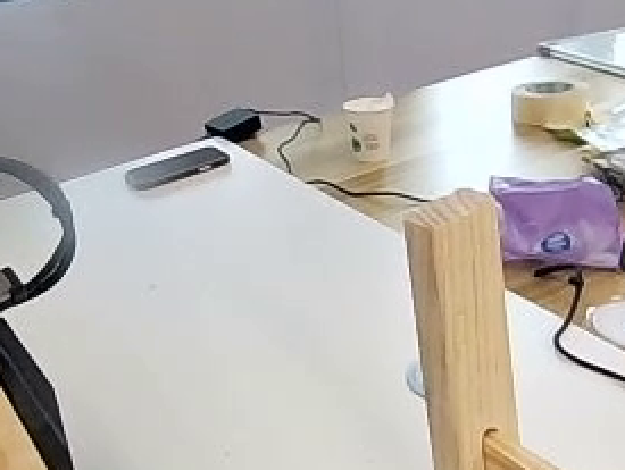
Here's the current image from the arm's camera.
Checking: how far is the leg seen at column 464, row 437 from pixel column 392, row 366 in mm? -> 317mm
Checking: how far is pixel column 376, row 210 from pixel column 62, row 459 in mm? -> 690mm
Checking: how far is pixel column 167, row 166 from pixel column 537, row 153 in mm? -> 567mm
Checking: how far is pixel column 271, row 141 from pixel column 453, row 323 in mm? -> 1020mm
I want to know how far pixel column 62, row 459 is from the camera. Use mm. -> 244mm
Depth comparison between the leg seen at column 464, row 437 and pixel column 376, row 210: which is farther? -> pixel column 376, row 210
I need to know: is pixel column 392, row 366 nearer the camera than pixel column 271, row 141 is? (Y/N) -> Y
